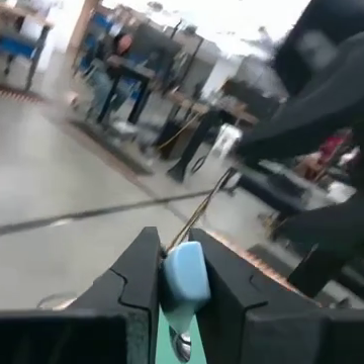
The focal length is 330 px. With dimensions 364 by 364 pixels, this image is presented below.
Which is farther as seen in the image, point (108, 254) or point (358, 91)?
point (108, 254)

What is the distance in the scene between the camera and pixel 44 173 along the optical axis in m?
2.542

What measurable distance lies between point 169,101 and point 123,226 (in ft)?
9.448

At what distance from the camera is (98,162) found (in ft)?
10.840

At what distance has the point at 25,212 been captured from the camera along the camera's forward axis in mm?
1970

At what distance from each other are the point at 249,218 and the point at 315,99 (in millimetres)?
3860

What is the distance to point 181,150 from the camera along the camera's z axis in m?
4.351

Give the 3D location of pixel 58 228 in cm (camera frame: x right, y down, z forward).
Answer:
(-77.9, 29.2, 200.3)

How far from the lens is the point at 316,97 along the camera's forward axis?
14.7 cm

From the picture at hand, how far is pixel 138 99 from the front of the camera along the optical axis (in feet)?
15.184

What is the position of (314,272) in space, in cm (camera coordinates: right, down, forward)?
(38.5, 26.5, 100.2)

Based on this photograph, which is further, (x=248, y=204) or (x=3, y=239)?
(x=248, y=204)

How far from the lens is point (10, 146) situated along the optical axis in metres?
2.660

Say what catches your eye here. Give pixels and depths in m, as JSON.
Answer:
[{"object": "pale blue handle", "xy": [183, 275], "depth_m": 0.079}]

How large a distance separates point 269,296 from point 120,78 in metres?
4.463

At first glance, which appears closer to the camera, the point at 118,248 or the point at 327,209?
the point at 327,209

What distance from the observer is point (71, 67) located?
17.705ft

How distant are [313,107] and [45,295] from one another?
160.7cm
